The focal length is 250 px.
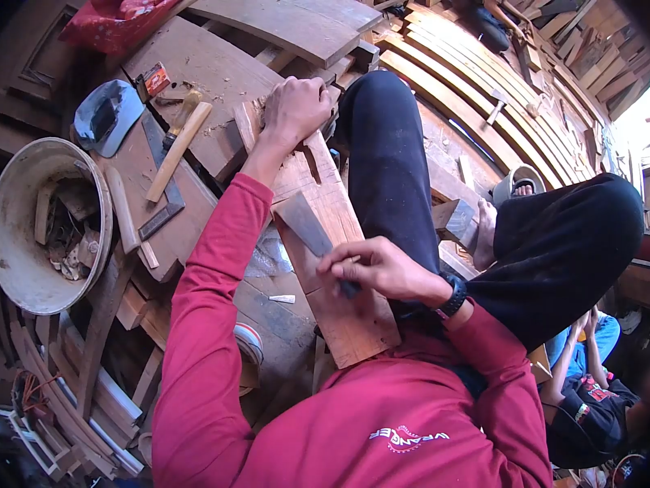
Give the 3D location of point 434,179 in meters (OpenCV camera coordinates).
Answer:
(0.471, -0.278, 0.976)

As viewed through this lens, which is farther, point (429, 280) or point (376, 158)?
point (376, 158)

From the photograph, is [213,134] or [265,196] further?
[213,134]

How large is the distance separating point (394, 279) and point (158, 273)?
1.309ft

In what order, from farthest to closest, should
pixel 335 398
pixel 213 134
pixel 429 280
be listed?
pixel 213 134 > pixel 429 280 > pixel 335 398

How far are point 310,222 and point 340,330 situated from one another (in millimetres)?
178

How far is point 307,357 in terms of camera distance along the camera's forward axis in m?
1.065

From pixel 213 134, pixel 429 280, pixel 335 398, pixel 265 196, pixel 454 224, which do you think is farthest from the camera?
pixel 454 224

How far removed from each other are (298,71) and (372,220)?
40.9 centimetres

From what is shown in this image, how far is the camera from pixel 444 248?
3.232 feet

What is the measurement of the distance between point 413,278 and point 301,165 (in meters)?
0.226

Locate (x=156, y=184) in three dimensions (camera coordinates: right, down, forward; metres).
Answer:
(-0.294, -0.105, 0.357)

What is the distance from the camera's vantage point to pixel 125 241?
0.357 metres

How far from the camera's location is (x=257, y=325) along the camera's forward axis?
42.41 inches

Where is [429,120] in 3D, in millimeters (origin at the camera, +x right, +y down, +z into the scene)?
(513, -608, 1047)

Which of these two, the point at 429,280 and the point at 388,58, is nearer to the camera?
the point at 429,280

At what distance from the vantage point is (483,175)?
1.059 m

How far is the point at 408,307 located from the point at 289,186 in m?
0.264

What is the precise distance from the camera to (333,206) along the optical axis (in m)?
0.371

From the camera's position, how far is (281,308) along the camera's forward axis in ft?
3.489

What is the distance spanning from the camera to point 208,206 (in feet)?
1.245

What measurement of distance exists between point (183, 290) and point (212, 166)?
0.210m

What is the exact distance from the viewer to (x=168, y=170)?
1.189 feet
